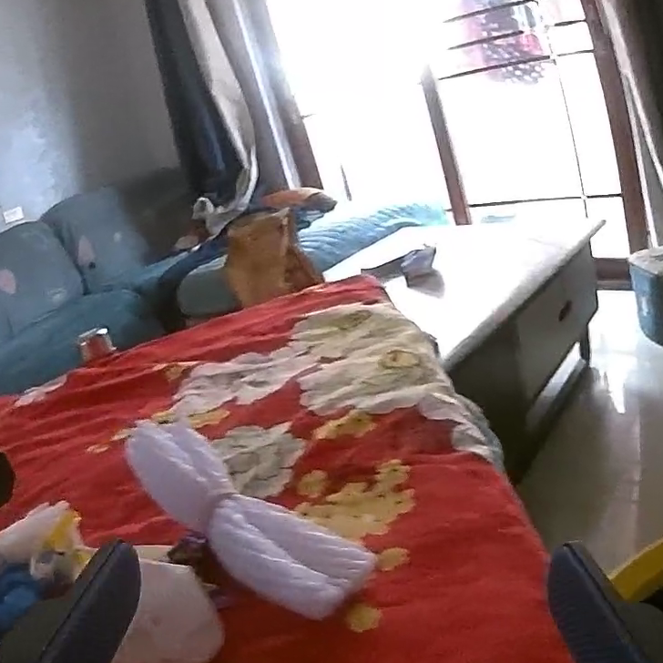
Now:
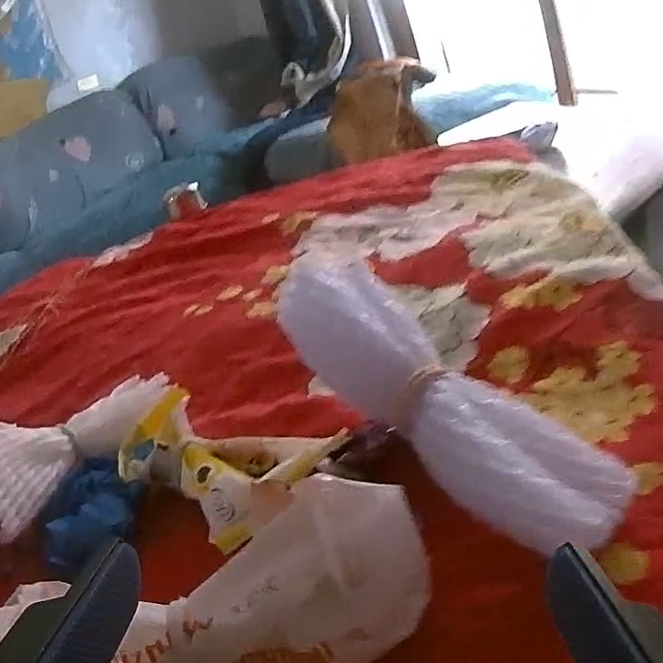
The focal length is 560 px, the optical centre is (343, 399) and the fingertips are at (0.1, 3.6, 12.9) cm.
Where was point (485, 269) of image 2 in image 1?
[310, 407]
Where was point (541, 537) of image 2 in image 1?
[300, 604]
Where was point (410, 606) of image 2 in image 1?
[203, 645]
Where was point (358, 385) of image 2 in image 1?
[177, 506]
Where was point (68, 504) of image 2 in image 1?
out of view
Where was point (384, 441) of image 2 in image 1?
[201, 544]
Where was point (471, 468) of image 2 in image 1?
[245, 558]
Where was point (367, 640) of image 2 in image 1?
out of view
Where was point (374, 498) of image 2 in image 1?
[171, 573]
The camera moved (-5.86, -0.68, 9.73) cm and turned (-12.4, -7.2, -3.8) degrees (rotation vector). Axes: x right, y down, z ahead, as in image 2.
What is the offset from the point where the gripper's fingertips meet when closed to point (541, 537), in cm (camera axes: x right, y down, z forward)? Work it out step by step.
In image 1: (300, 604)
Lens distortion: too large to triangulate
Estimated depth ≈ 15.7 cm
Right of the camera ≈ 5.9 cm
Down from the camera ≈ 4.1 cm
Offset = (right, down, depth) − fingertips = (5.9, 4.1, 15.7) − (0.1, 3.6, 12.9) = (5.8, 0.5, 2.8) cm
Between the fingers? no
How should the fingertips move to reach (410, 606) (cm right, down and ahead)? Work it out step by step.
In image 1: (203, 645)
Lens distortion: too large to triangulate
Estimated depth ≈ 15.6 cm
Right of the camera ≈ 2.0 cm
Down from the camera ≈ 6.1 cm
Offset = (right, down, depth) − fingertips = (2.0, 6.1, 15.6) − (0.1, 3.6, 12.9) = (1.9, 2.5, 2.7) cm
Between the fingers? no
